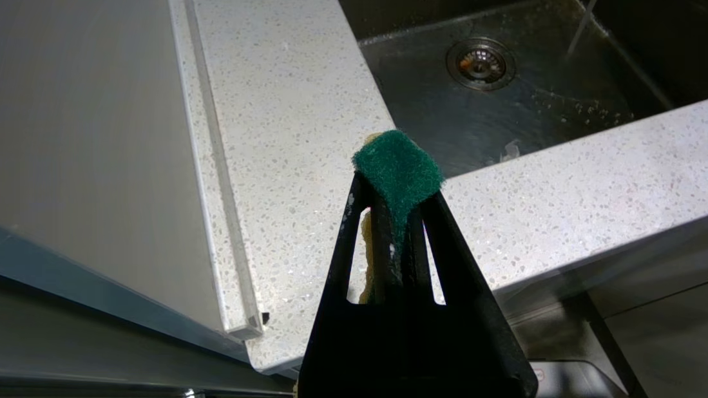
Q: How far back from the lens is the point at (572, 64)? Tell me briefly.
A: Looks like 0.710 m.
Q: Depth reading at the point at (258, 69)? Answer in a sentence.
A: Its depth is about 0.421 m.
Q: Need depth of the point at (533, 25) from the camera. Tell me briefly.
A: Looks like 0.751 m.
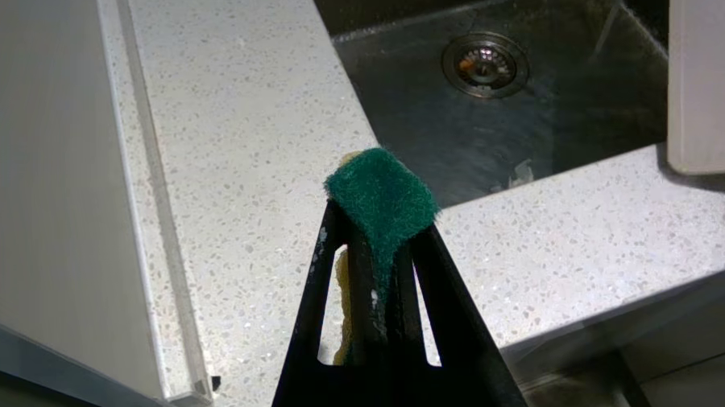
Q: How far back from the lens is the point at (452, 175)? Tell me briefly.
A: Looks like 0.642 m.
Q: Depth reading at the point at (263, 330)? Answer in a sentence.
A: Its depth is about 0.309 m.
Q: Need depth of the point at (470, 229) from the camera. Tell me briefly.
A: Looks like 0.347 m.
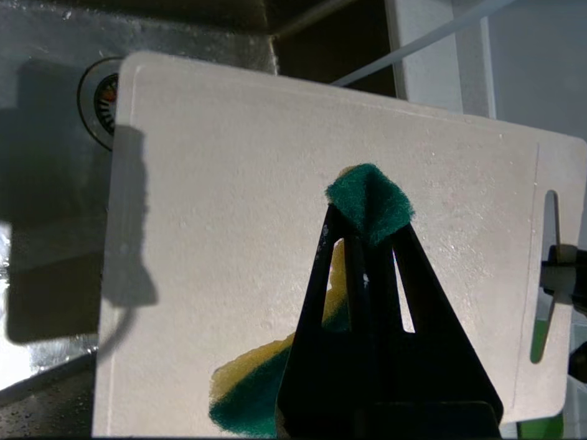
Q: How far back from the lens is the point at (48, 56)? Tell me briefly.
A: Looks like 0.450 m.
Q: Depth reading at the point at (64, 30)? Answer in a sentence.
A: Its depth is about 0.459 m.
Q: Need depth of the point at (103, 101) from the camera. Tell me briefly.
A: Looks like 0.487 m.
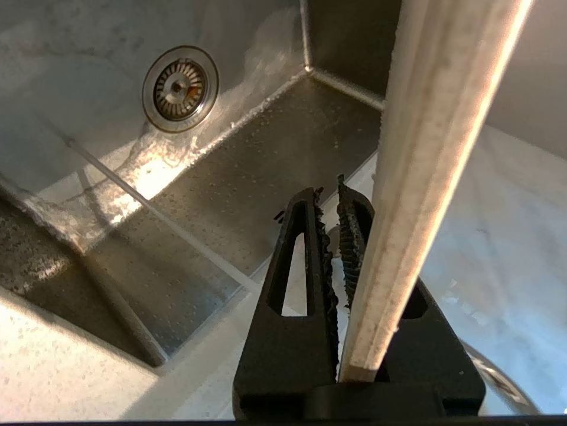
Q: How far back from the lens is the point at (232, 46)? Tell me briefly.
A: Looks like 0.523 m.
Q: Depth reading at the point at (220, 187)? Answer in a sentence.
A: Its depth is about 0.550 m.
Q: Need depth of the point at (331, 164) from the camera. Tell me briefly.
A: Looks like 0.559 m.
